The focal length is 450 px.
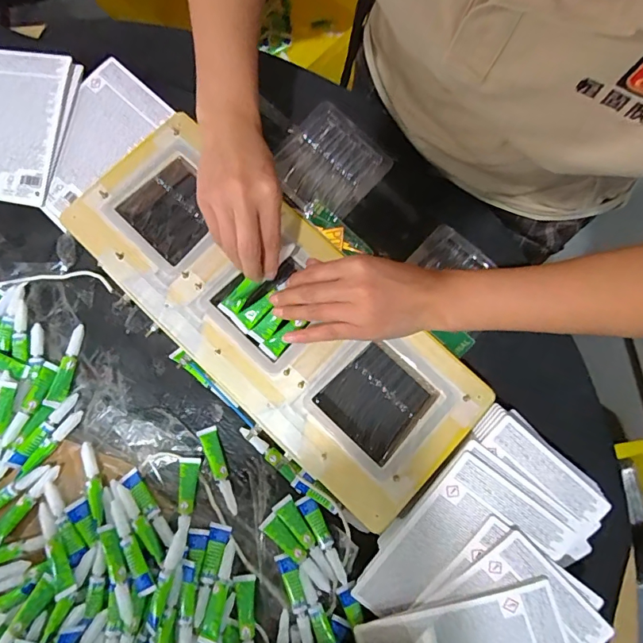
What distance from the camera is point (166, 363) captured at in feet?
1.497

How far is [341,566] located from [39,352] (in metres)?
0.357

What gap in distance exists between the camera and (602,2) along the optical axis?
0.197 m

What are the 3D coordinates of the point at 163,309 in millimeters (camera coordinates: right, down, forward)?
(-150, -11, 431)

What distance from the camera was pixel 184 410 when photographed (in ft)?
1.473

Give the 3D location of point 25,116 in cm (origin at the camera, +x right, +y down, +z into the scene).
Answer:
(-32.0, -22.2, 49.1)

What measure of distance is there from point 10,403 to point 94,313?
111 millimetres

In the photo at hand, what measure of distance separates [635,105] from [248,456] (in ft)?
1.304

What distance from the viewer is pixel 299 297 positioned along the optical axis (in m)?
0.399

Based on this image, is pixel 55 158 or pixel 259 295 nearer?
pixel 259 295

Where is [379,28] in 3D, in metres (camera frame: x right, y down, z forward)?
(0.060, -0.300, 0.465)

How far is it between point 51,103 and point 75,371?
0.291 meters

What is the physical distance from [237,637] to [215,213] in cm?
36.8

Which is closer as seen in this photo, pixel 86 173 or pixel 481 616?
pixel 481 616

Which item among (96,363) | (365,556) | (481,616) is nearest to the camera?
(481,616)

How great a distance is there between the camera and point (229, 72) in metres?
0.382

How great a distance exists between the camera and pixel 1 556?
40.1 cm

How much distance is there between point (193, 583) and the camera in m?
0.402

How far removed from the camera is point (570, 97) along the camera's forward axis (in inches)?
10.09

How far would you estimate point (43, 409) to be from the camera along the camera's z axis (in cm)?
43.2

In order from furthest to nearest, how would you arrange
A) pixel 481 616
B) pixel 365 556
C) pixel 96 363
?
pixel 96 363 > pixel 365 556 > pixel 481 616

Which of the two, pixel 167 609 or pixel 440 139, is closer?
pixel 167 609

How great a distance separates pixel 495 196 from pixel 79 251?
44.1 centimetres
